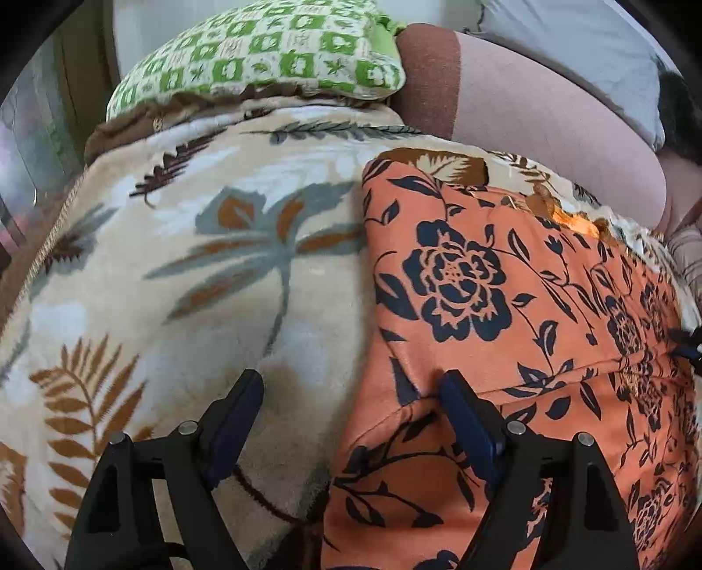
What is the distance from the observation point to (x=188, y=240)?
0.18 metres

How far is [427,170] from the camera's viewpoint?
0.26 meters

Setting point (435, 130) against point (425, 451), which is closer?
point (425, 451)

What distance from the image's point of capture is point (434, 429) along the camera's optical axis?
0.11 metres

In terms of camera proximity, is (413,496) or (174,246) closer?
(413,496)

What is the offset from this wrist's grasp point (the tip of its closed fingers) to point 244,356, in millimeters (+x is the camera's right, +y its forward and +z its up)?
(-55, 2, 6)

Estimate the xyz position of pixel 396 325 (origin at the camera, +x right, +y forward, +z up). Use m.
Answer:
(0.023, 0.130, -0.012)

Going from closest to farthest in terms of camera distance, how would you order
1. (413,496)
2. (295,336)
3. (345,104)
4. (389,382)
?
(413,496) → (389,382) → (295,336) → (345,104)

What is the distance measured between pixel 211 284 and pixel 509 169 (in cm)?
38.1

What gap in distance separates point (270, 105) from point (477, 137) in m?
0.32

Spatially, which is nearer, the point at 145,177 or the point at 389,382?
the point at 389,382

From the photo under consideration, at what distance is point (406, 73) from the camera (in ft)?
1.02

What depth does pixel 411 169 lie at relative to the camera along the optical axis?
193mm

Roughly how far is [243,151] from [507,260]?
10.95 inches

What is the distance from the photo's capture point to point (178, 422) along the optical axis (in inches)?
4.20

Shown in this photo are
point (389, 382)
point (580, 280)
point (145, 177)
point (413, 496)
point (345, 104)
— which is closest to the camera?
point (413, 496)

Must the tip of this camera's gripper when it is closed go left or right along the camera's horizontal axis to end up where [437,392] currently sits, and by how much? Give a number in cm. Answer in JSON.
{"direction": "right", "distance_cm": 4.1}

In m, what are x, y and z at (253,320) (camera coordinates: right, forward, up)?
(-0.054, 0.145, -0.011)

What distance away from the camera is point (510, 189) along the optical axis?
0.26m

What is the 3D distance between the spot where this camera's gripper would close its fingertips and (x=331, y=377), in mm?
10

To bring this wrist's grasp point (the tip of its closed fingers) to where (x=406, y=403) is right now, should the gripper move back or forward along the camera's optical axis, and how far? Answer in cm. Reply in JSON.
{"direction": "back", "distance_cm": 1.9}

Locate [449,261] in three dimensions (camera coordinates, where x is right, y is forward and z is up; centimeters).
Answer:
(6.2, 15.7, 2.5)

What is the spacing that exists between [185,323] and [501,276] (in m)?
0.20

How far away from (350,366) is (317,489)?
65mm

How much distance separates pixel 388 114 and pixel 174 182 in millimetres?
306

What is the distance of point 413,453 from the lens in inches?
3.95

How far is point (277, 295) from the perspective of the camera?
6.11 inches
